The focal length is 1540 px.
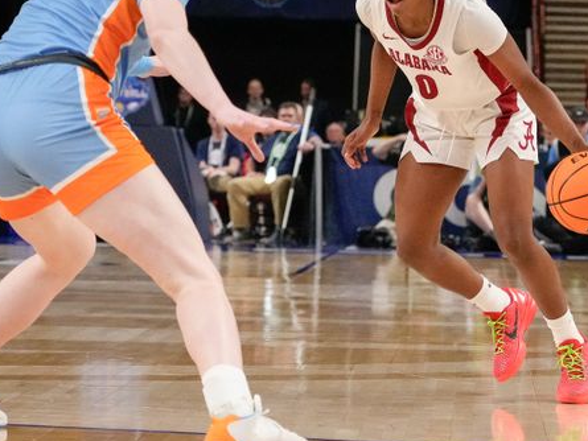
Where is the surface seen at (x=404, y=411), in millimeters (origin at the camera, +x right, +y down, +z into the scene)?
(403, 692, 5584)

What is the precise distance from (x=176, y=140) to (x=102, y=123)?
10.2 metres

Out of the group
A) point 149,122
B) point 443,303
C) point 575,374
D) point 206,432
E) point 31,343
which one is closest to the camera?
point 206,432

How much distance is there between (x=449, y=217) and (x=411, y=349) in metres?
8.98

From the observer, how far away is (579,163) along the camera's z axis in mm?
6279

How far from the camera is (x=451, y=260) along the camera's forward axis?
6354 millimetres

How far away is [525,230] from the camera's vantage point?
6.07 meters

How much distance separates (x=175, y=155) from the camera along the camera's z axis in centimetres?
1460

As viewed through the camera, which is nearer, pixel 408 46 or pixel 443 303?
pixel 408 46

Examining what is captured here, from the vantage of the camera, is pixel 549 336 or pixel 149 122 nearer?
pixel 549 336

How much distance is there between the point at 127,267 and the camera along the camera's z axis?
498 inches

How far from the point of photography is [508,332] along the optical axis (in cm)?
642

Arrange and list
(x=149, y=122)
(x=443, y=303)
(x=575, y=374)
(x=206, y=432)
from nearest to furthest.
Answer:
(x=206, y=432), (x=575, y=374), (x=443, y=303), (x=149, y=122)

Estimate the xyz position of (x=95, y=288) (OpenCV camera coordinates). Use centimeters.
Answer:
(-137, 47, 1062)

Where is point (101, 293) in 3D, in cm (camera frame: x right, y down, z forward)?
(-128, 49, 1023)

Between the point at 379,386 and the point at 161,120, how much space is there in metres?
8.97

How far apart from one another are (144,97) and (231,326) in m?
10.3

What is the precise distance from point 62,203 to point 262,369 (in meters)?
2.14

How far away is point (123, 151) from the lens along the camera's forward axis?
450 centimetres

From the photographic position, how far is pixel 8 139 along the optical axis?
14.8 feet

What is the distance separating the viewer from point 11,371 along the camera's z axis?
640 centimetres

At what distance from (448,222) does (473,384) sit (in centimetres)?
1021

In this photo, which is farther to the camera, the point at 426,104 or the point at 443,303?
the point at 443,303
